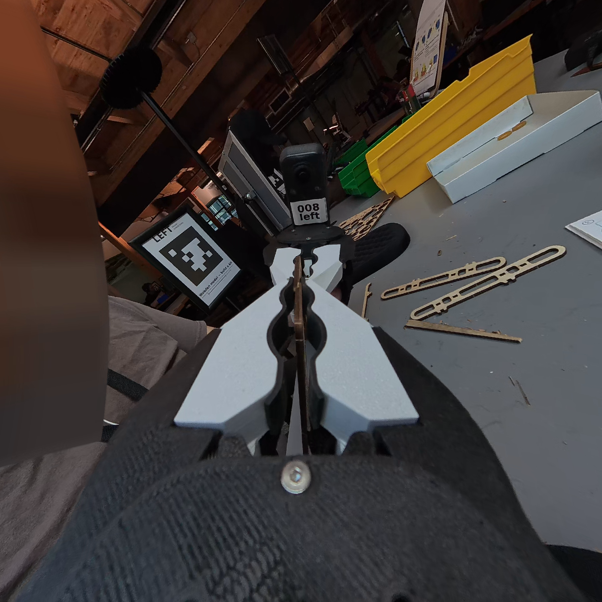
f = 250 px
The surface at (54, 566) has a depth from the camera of 4 centimetres.
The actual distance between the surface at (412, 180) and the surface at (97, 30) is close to 442 centimetres.
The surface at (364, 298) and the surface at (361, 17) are 711 centimetres apart.
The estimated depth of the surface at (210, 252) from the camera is 89 centimetres.
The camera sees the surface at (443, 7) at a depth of 86 centimetres.
